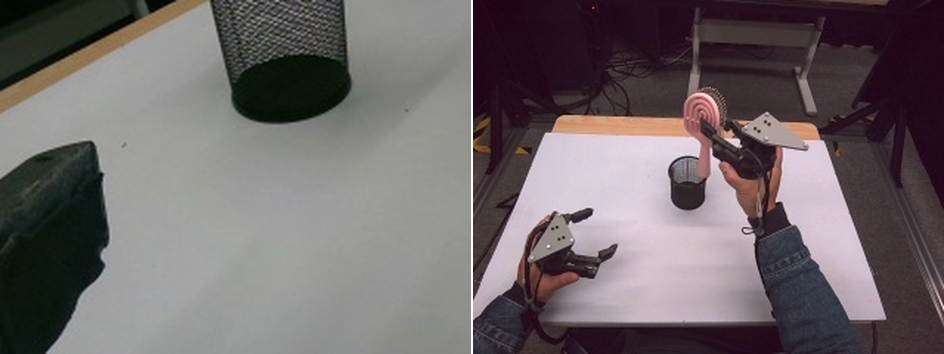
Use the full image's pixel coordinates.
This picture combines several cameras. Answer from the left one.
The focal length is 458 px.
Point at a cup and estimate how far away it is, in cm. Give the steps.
Pixel: (280, 26)
Edge pixels: (217, 27), (343, 23)
Span in the image = √((343 - 217)² + (27 - 23)²) = 126 px
Physical span ≈ 7.5 cm
Distance = focal length × physical span / span in the image = 458 × 7.5 / 126 = 27.3 cm
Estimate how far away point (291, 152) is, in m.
0.269
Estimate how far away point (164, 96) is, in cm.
35.1
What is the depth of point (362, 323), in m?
0.177
